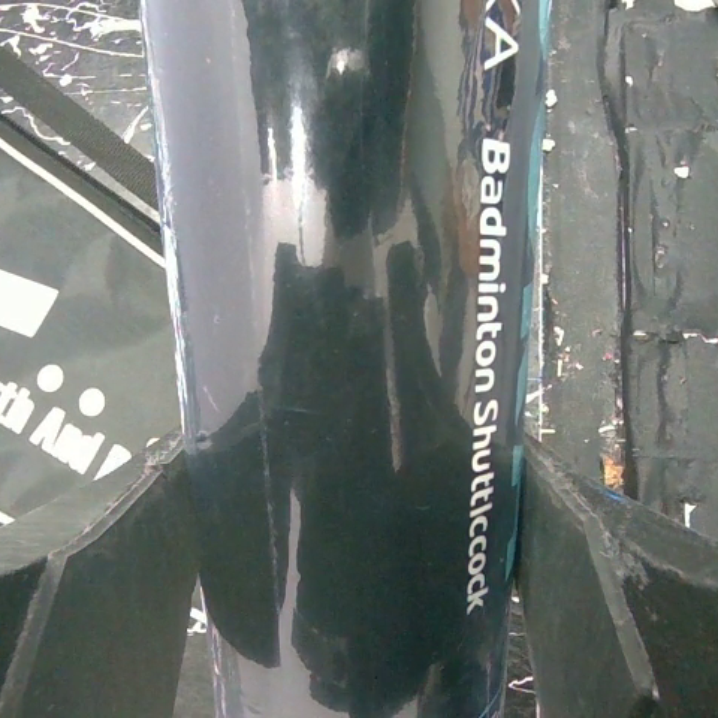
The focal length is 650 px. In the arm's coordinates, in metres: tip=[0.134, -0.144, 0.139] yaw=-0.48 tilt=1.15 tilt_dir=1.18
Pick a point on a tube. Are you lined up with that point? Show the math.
Tube: pixel (343, 225)
Going straight down, the gripper lands at: (356, 442)
Offset right in the picture ≈ 0.011 m
Offset up in the picture ≈ 0.020 m
Picture right, in the arm's axes = (cos(yaw), sin(yaw)) = (cos(-0.48), sin(-0.48)) = (0.887, -0.462)
Picture up, in the arm's axes = (-sin(yaw), cos(yaw)) = (0.462, 0.887)
Move = offset right × picture right + offset up × picture up = 0.011 × (0.887, -0.462) + 0.020 × (0.462, 0.887) = (0.019, 0.013) m
Goal = tip + move = (0.134, -0.144) + (0.019, 0.013) = (0.153, -0.131) m
Distance to move = √(0.019² + 0.013²) = 0.023 m
Lined up (within 0.02 m)? 0.023 ≥ 0.02, so no
